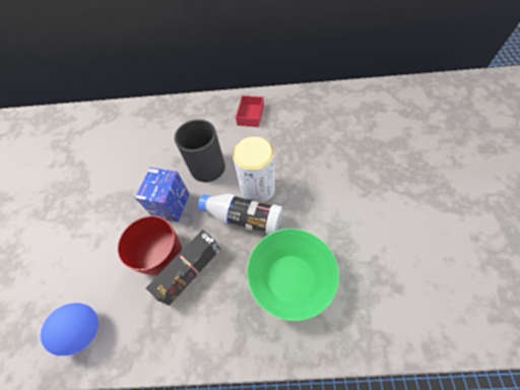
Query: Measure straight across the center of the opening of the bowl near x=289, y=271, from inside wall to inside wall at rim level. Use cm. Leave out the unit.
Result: 13.4
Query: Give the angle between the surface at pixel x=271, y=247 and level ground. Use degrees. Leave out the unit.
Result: 58
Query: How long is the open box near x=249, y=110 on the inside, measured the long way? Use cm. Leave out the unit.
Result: 6.7
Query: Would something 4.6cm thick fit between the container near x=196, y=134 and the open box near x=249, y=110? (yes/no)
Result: Yes.
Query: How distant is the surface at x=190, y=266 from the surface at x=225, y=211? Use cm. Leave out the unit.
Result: 10.7
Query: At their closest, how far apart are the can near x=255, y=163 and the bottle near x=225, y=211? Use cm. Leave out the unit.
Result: 0.7
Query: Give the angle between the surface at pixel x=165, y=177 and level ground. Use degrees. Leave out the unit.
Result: 0
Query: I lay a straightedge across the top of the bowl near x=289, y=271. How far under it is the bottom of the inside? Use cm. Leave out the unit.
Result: 4.8
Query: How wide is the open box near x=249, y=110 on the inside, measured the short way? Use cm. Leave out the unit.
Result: 4.8
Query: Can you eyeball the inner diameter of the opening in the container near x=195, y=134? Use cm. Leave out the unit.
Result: 6.8
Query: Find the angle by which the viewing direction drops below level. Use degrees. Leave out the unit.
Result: 60
